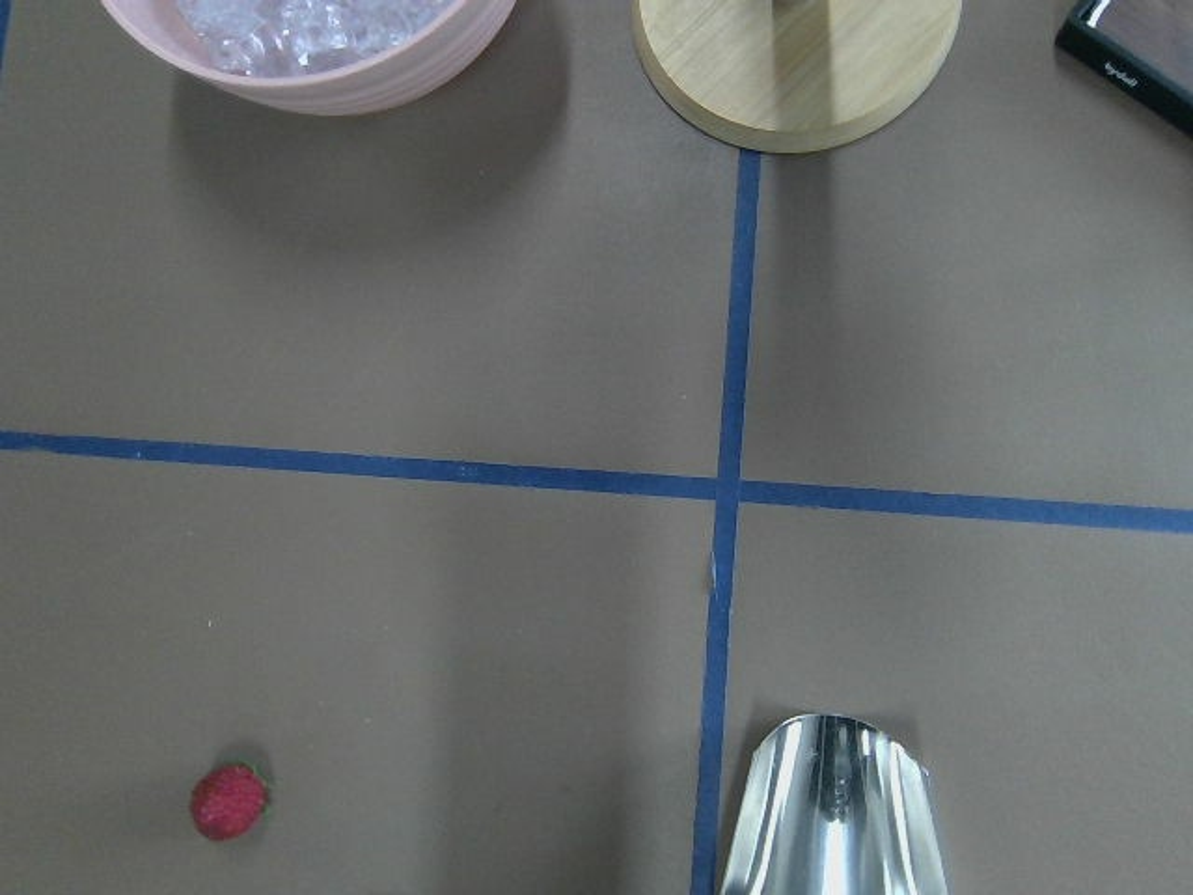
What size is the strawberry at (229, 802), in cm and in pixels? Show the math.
Physical size ≈ 3.0 cm
Opposite edges: (213, 770), (243, 830)
Size in the image = √((243 − 213)² + (830 − 770)²) = 67 px
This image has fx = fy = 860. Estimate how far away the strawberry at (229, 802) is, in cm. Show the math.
Depth = focal length × physical size / size in the image = 860 × 3.0 / 67 = 38.5 cm
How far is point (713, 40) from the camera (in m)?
0.396
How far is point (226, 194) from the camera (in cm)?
43.2
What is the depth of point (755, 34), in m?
0.394
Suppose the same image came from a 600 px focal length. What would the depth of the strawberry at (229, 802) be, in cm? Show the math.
Depth = focal length × physical size / size in the image = 600 × 3.0 / 67 = 26.9 cm
